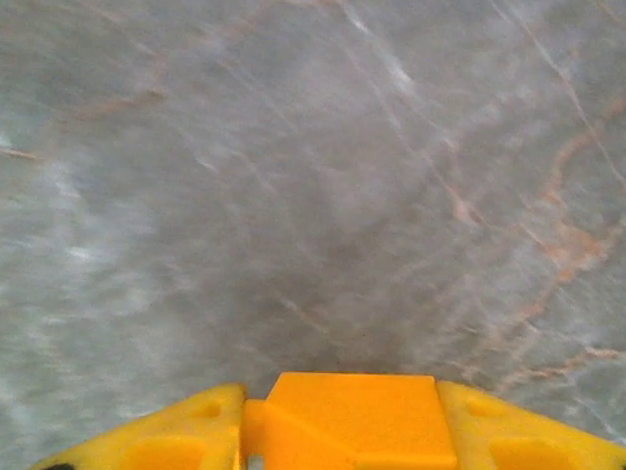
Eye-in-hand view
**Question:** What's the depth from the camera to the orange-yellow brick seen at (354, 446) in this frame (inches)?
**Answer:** 2.7 in

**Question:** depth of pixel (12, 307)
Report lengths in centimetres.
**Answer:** 11.5 cm

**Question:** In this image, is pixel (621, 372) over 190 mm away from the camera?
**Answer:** no

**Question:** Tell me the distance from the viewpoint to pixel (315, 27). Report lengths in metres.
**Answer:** 0.105 m

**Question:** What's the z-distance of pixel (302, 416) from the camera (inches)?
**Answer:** 3.0 in

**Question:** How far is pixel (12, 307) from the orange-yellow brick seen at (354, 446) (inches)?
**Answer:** 3.4 in

